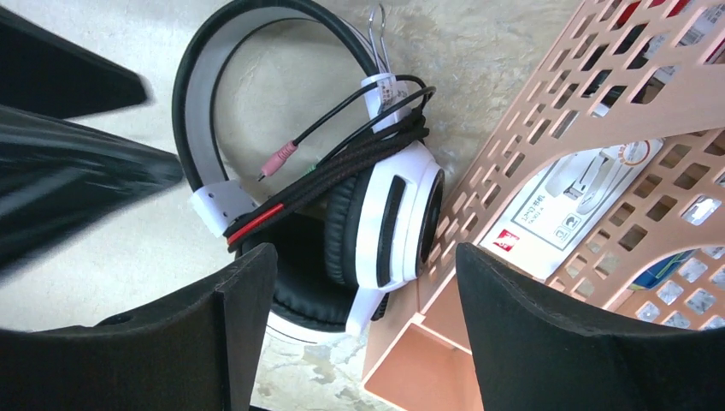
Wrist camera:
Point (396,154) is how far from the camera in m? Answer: about 0.196 meters
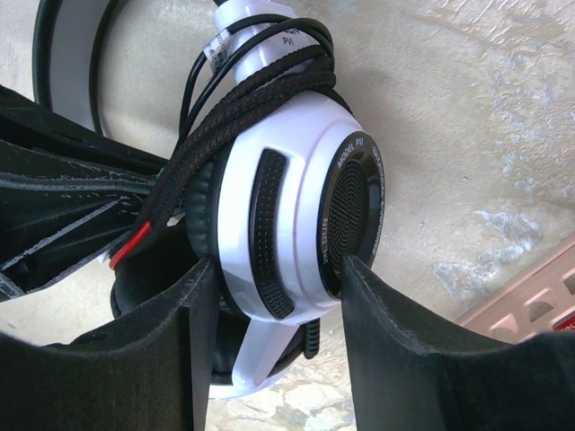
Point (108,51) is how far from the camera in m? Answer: about 0.223 meters
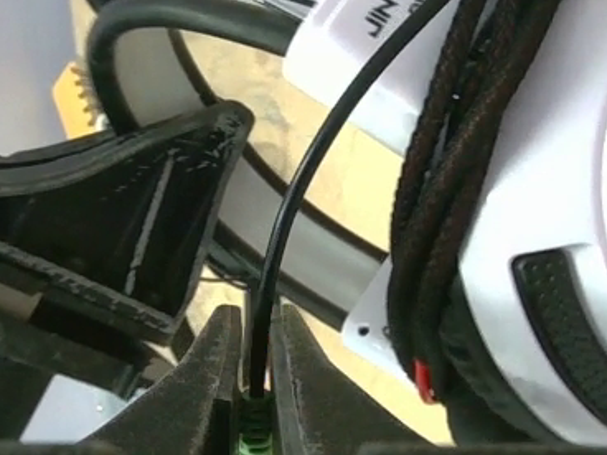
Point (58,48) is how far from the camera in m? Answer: about 0.687 meters
